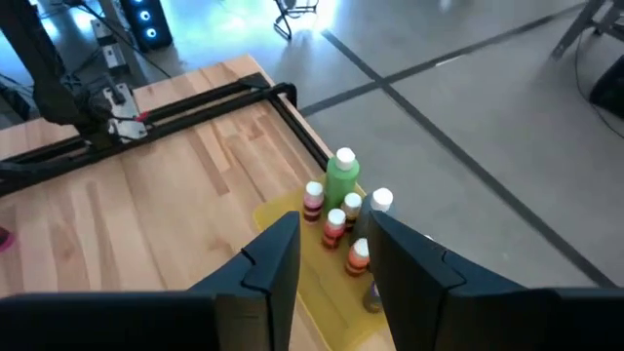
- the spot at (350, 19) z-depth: 2.63 meters.
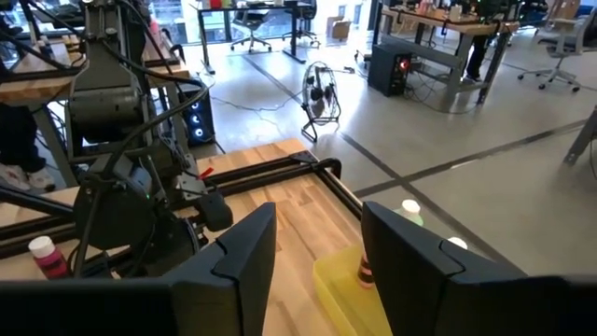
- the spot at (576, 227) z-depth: 1.85 meters.
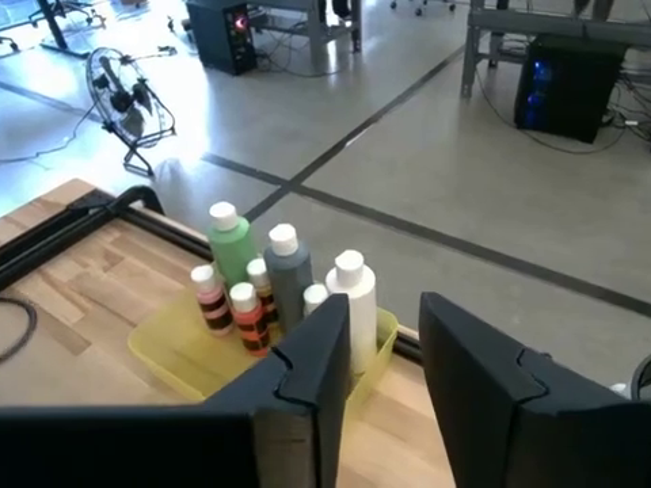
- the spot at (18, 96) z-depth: 3.48 meters.
